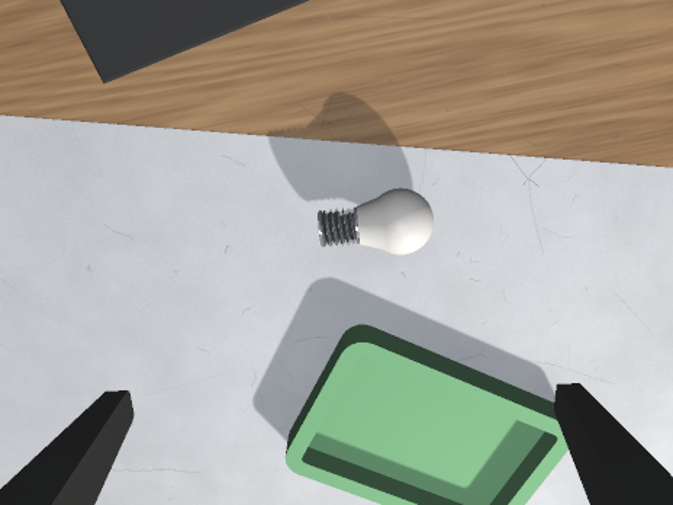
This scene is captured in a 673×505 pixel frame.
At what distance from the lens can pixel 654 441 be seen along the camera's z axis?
0.288 m

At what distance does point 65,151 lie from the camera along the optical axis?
9.52 inches

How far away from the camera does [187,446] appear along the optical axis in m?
0.295

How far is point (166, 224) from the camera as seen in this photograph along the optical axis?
0.252 metres

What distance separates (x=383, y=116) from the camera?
0.234 metres

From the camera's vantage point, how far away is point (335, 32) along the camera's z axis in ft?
0.732

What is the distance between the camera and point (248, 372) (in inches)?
10.94

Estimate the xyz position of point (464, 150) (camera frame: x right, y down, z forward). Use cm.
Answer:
(4.7, -3.7, 23.8)

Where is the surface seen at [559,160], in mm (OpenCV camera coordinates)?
(82, -34, 238)

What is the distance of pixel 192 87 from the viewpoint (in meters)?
0.232
